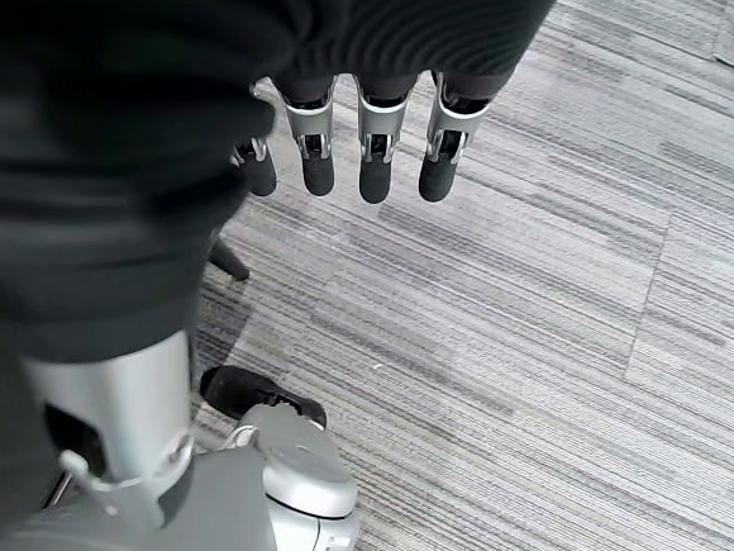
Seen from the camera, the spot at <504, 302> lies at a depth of 24.6 inches.
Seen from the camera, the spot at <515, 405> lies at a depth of 23.1 inches.
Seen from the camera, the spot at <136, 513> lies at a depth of 3.4 inches.
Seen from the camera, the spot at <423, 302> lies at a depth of 24.4 inches.
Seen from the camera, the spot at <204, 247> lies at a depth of 2.4 inches.
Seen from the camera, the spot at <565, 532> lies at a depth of 21.6 inches.
